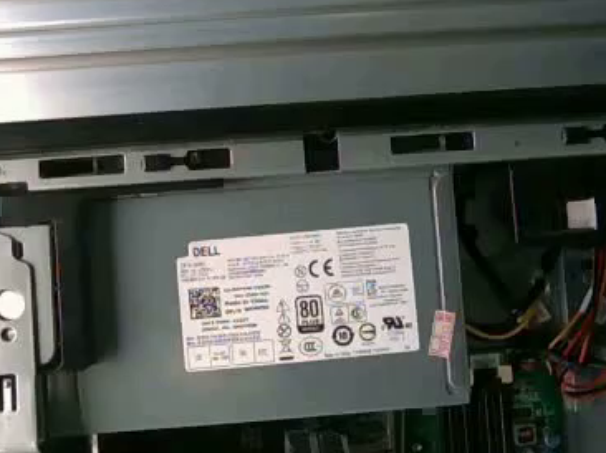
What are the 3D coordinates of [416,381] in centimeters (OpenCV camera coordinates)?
(3.7, 5.1, 21.8)

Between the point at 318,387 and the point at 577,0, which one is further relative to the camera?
the point at 577,0

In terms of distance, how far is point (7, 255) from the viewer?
19.7cm

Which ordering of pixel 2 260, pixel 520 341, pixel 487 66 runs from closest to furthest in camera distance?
pixel 2 260
pixel 520 341
pixel 487 66

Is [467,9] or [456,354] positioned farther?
[467,9]

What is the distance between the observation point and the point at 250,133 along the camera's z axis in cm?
20.7

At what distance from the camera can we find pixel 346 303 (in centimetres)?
21.7

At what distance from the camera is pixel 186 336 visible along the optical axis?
21.4cm

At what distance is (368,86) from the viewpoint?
382 millimetres

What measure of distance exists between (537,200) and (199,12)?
0.24 m

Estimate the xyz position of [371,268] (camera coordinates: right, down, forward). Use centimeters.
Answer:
(2.3, 1.4, 21.8)

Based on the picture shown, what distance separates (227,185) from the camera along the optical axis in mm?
215

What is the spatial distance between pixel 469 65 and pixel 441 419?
202mm

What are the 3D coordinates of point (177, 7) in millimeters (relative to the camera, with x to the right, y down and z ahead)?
(-73, -128, 376)

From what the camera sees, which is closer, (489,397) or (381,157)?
(381,157)

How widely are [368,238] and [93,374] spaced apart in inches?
3.94

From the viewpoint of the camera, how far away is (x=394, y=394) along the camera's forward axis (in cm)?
21.8

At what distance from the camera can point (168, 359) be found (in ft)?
0.70

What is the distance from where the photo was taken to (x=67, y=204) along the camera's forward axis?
203mm

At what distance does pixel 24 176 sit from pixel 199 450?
201 millimetres

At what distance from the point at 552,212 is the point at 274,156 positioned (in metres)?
0.10

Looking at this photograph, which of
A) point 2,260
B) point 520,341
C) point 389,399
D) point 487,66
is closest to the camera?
point 2,260

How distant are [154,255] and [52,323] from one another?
3.8 cm
